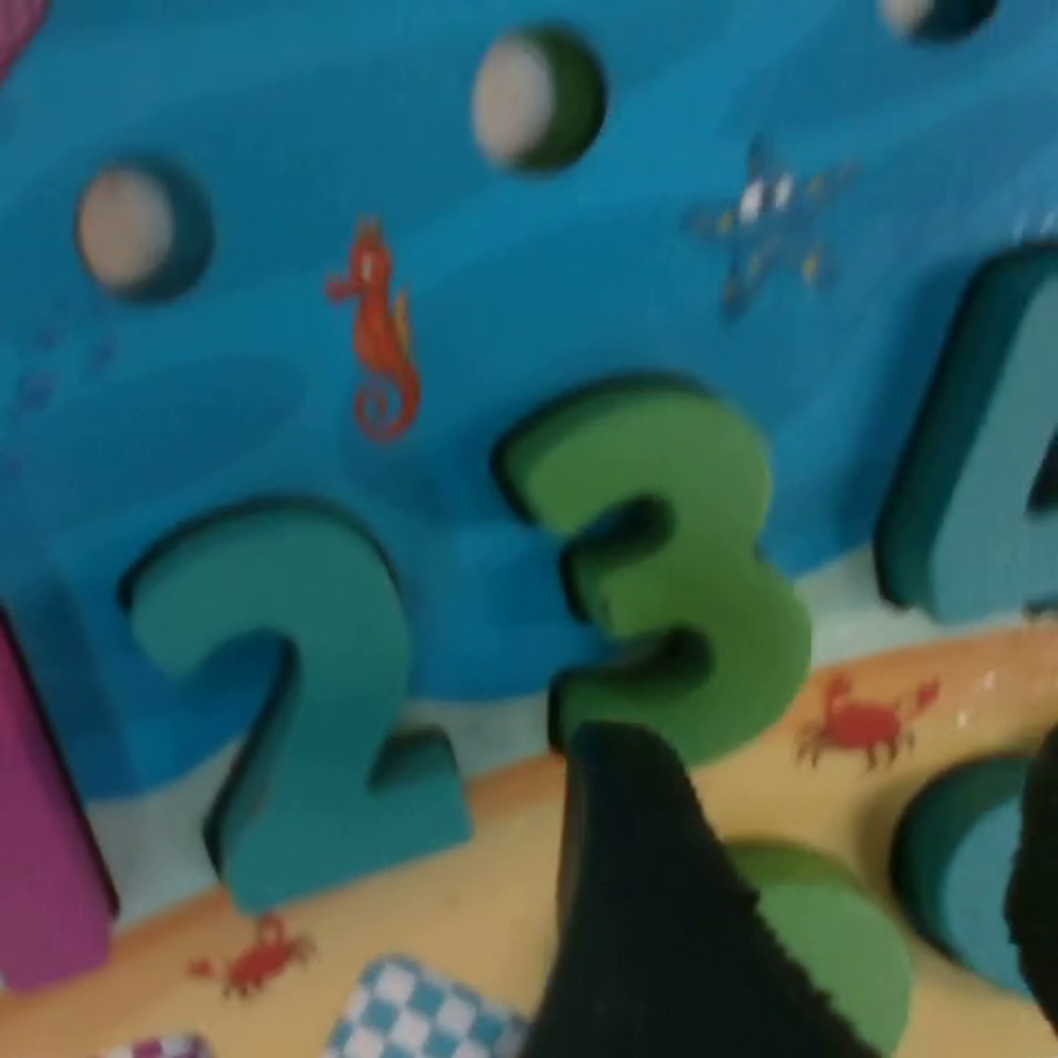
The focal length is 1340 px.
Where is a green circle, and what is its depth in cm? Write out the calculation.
Position in the image: (825, 920)
Opposite edges: (765, 845), (906, 1015)
Apparent span = √((906 - 765)² + (1015 - 845)²) = 221 px
Physical span ≈ 2.7 cm
Depth = focal length · physical span / apparent span = 1340 · 2.7 / 221 = 16.4 cm
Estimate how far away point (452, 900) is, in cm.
15.5
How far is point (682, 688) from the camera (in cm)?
14.2
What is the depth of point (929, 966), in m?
0.166
